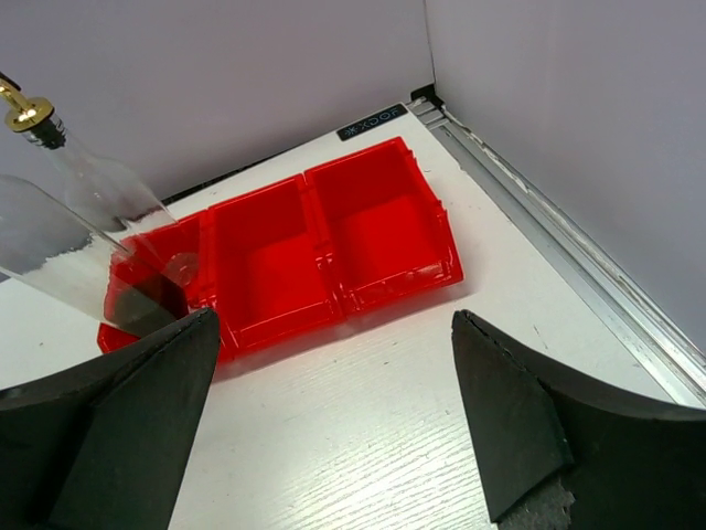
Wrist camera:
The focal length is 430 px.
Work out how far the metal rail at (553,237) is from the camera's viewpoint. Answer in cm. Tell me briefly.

From the lens, the metal rail at (553,237) is about 47.1cm away.

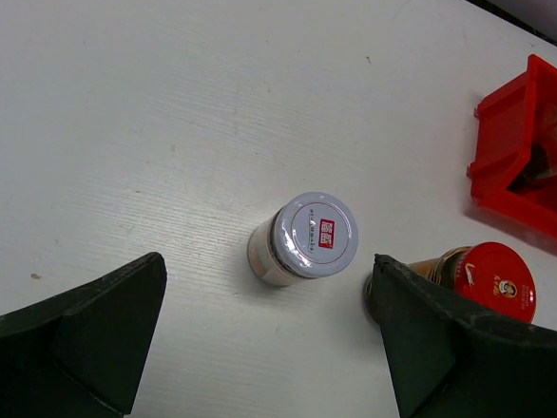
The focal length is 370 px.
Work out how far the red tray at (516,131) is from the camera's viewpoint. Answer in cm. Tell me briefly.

From the lens, the red tray at (516,131) is about 40.1cm away.

